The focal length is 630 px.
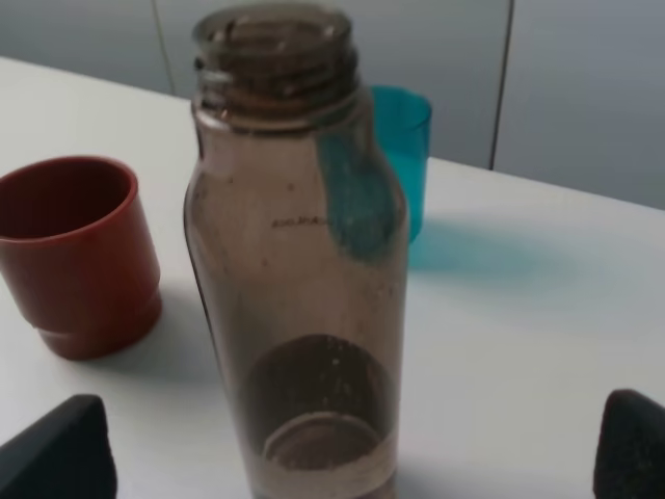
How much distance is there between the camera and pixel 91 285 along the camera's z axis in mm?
323

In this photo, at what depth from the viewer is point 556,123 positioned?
1.967 ft

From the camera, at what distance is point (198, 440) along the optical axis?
1.039 ft

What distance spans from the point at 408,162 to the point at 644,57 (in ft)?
0.905

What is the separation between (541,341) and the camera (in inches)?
14.52

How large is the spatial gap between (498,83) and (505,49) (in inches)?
1.33

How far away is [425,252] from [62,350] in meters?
0.235

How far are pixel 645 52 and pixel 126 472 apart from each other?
19.63 inches

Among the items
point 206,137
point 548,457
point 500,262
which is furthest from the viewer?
point 500,262

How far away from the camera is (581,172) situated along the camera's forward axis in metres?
0.613

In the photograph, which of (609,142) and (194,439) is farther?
(609,142)

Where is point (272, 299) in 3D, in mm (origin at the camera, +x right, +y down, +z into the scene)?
(-18, 14, 184)

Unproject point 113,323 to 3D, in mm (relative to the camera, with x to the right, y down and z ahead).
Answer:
(-120, 40, 346)

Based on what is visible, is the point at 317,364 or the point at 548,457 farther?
the point at 548,457

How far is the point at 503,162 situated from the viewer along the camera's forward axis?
2.141ft

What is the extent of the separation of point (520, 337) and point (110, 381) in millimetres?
233

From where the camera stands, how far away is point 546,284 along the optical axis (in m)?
0.409

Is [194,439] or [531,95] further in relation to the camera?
[531,95]

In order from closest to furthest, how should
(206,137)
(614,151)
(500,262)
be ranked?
(206,137) < (500,262) < (614,151)

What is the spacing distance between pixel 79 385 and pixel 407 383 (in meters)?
0.179

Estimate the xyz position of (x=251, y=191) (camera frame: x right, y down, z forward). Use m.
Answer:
(-0.022, -0.015, 0.165)

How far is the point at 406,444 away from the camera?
312 mm

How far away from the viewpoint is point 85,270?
0.315m
